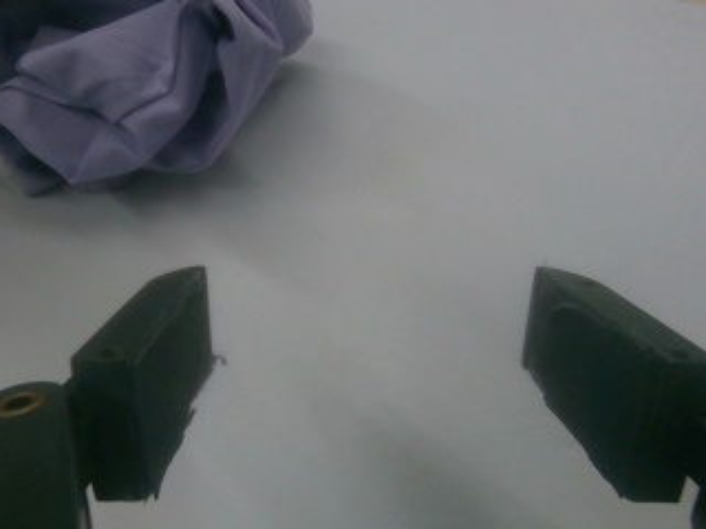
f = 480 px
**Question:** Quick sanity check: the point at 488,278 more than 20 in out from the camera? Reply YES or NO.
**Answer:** NO.

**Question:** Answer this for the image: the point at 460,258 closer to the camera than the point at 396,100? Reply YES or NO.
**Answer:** YES.

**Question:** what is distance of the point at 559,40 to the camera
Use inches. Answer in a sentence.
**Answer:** The depth at the point at 559,40 is 12.5 in.

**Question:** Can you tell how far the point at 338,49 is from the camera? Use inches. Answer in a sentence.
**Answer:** The depth at the point at 338,49 is 12.9 in.

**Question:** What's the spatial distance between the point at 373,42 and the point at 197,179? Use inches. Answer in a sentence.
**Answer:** As the crow flies, the point at 373,42 to the point at 197,179 is 6.7 in.

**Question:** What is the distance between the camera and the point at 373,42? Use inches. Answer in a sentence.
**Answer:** In this image, the depth of the point at 373,42 is roughly 13.0 in.

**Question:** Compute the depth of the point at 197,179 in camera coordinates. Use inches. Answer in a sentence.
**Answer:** From the lens, the point at 197,179 is about 9.4 in away.

